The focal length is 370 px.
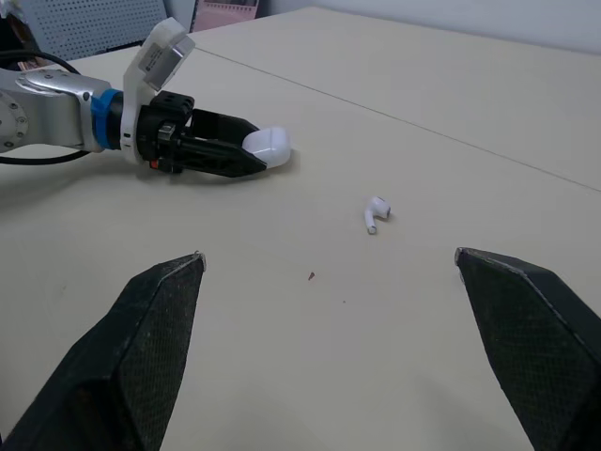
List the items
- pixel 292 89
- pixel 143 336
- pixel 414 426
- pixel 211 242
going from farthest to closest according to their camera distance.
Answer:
pixel 292 89 → pixel 211 242 → pixel 414 426 → pixel 143 336

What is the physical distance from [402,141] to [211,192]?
0.183 metres

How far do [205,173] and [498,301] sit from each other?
0.278 m

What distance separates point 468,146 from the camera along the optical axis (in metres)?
0.336

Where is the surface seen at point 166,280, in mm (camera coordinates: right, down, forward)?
(-29, 11, 78)

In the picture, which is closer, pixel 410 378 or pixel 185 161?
pixel 410 378

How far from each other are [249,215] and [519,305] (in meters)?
0.215

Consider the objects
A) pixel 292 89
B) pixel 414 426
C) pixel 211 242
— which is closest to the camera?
pixel 414 426

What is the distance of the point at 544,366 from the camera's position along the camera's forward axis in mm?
67

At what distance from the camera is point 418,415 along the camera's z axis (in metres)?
0.137

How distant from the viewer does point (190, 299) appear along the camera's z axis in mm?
92

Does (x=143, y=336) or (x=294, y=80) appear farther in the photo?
(x=294, y=80)

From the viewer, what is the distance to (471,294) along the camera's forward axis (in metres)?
0.096

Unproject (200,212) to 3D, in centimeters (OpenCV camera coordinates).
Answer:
(-7.6, -1.1, 27.6)

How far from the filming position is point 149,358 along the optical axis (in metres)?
0.067

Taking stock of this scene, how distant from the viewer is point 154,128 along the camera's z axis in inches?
11.27

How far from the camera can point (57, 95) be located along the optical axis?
27.5cm

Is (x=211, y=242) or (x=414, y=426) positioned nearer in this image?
(x=414, y=426)

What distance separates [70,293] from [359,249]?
18.0cm

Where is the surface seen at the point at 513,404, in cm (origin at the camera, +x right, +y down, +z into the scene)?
(4.5, 3.8, 7.8)

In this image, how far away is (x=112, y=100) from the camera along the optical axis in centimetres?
29.0

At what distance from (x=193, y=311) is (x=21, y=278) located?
0.206m
